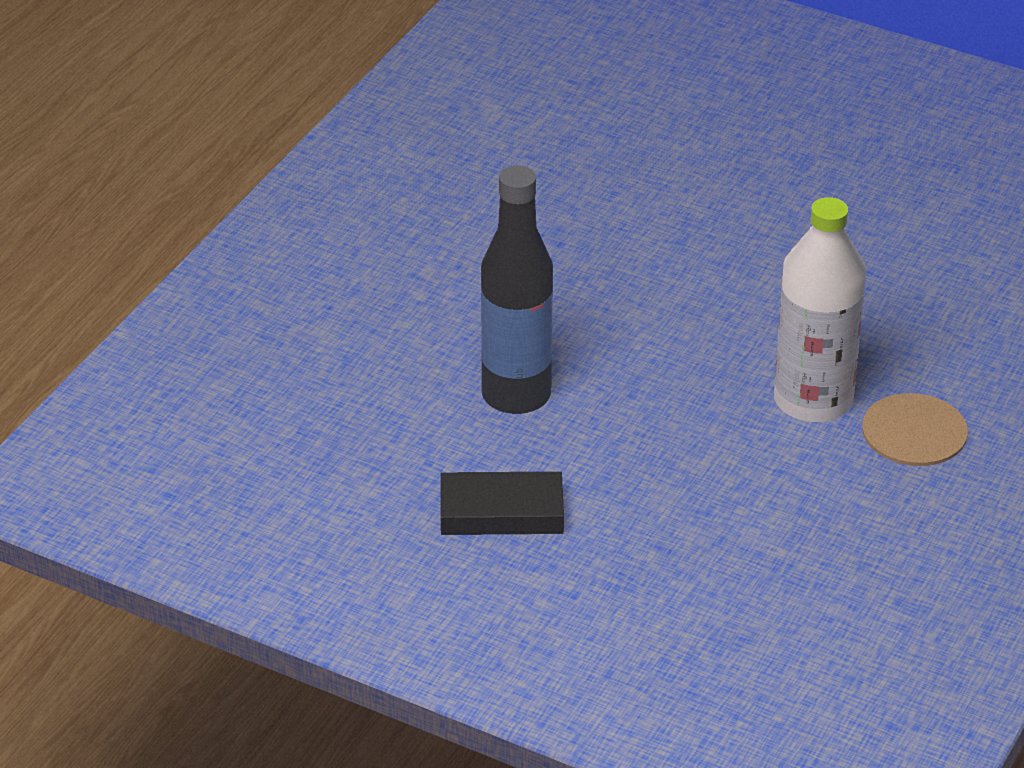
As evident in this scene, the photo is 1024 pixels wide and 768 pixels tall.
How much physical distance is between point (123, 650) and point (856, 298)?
106.4cm

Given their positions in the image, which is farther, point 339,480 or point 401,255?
point 401,255

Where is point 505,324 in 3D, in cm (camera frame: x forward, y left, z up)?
(265.8, 0.5, 5.0)

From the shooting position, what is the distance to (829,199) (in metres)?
2.62

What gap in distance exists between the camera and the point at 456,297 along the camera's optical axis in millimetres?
2840

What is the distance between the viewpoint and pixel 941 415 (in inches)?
106.89

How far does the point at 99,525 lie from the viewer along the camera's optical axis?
8.575 ft

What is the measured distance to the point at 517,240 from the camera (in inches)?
102.98

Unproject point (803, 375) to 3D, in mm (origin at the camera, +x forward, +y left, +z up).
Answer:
(2684, -246, 7)

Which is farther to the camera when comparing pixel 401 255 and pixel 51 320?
pixel 51 320

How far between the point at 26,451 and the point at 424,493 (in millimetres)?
340

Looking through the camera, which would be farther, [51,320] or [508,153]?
[51,320]

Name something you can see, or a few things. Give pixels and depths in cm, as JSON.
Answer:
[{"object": "coaster", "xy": [914, 429], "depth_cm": 270.1}]

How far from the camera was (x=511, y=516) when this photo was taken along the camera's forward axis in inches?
102.10

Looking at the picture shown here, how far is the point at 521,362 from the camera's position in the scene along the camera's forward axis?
2683 millimetres

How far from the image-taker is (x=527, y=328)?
266.1cm

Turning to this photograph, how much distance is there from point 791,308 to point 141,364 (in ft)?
1.87

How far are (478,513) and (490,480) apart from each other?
0.135ft
